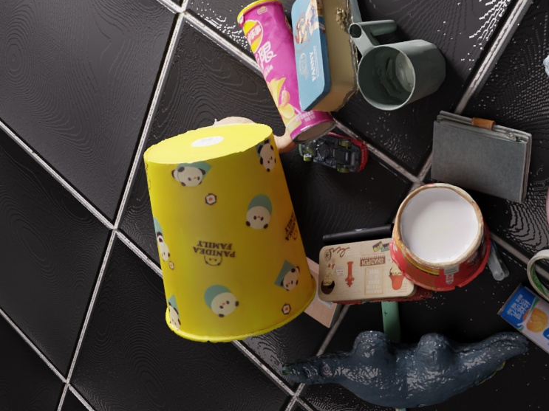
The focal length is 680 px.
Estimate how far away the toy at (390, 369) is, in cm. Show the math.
Endpoints: (282, 368), (497, 371)
Physical size ≈ 31.2 cm
Apparent size = √((497 - 282)² + (371 - 368)²) = 215 px
Distance = focal length · physical size / apparent size = 680 · 31.2 / 215 = 98.7 cm
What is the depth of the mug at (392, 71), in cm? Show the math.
Endpoints: (357, 66), (446, 66)
Physical size ≈ 11.8 cm
Apparent size = 446 - 357 = 89 px
Distance = focal length · physical size / apparent size = 680 · 11.8 / 89 = 90.2 cm
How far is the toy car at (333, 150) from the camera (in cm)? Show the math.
Endpoints: (298, 144), (365, 166)
Physical size ≈ 10.5 cm
Apparent size = √((365 - 298)² + (166 - 144)²) = 71 px
Distance = focal length · physical size / apparent size = 680 · 10.5 / 71 = 100.6 cm
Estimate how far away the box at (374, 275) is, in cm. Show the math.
Endpoints: (319, 297), (431, 291)
Physical size ≈ 16.6 cm
Apparent size = √((431 - 319)² + (297 - 291)²) = 112 px
Distance = focal length · physical size / apparent size = 680 · 16.6 / 112 = 100.8 cm
